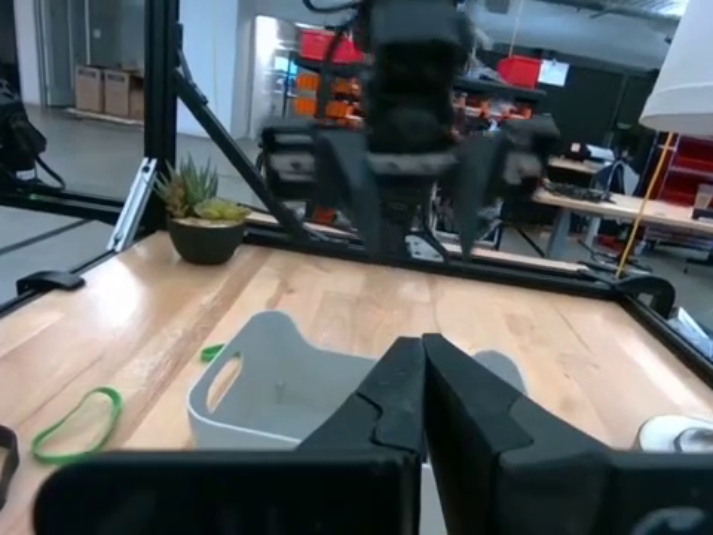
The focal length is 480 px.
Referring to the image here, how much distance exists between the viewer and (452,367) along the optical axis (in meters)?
0.084

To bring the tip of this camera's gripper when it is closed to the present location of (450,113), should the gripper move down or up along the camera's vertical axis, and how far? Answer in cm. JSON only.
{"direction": "up", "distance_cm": 11.3}

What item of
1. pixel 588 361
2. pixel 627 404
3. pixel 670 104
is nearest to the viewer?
pixel 670 104

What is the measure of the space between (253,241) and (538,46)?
4.366 metres

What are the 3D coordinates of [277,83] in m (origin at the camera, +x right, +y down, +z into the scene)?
(-0.810, -1.879, 4.952)

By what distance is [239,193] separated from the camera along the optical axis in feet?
2.517

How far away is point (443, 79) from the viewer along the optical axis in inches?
11.11

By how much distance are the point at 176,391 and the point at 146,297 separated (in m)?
0.177

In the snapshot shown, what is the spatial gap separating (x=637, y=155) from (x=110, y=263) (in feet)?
13.214

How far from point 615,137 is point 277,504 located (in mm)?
4382

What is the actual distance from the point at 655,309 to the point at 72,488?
83.9 centimetres

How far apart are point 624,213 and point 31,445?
2.349 meters

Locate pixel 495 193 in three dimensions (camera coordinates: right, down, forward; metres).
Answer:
(0.083, -0.044, 0.285)

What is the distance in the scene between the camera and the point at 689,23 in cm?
27.1

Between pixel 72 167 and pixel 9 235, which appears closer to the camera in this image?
pixel 9 235

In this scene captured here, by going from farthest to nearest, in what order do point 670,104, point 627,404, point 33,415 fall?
point 627,404
point 33,415
point 670,104

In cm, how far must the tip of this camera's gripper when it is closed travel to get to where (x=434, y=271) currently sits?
62.8

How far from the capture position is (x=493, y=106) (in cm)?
209.9

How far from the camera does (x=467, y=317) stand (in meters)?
0.596

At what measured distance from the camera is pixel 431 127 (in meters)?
0.291

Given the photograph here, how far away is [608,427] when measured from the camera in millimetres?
415

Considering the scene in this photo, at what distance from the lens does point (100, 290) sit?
1.722ft

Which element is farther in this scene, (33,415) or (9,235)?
(9,235)

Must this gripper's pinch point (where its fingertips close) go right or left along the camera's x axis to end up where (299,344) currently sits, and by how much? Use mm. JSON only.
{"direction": "left", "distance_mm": 57}

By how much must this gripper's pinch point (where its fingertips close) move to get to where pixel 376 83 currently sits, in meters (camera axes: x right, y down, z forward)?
(-0.002, -0.128, 0.178)

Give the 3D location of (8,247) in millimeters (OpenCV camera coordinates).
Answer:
(-1891, -109, 2653)

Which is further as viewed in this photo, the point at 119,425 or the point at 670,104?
the point at 119,425
